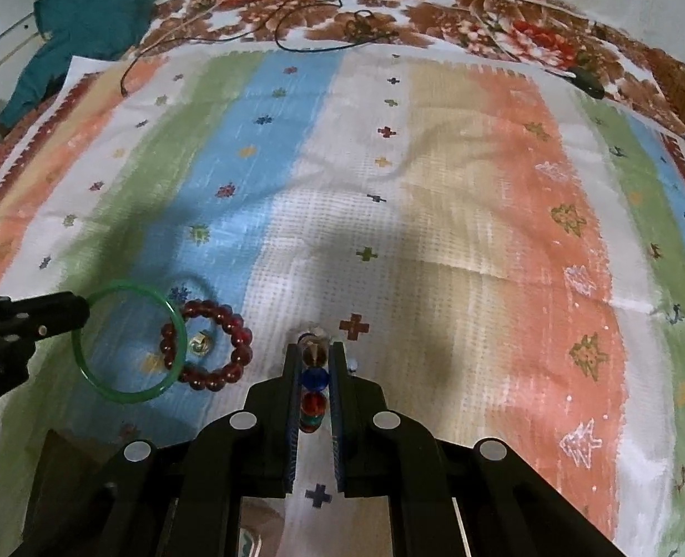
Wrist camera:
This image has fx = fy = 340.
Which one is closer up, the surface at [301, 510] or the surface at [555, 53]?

The surface at [301, 510].

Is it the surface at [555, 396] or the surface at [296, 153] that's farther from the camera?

The surface at [296, 153].

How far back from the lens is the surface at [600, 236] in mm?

270 millimetres.

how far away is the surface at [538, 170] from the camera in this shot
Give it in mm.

313 millimetres.

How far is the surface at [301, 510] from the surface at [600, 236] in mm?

351 millimetres.

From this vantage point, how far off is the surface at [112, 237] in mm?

283 millimetres.

